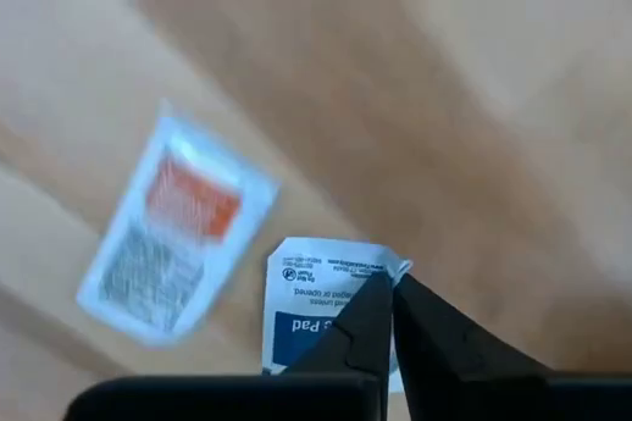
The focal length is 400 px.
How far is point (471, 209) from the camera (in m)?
0.107
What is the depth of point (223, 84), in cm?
9.5
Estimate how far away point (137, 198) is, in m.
0.108
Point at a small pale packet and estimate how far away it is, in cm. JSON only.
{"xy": [197, 201], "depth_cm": 10.8}
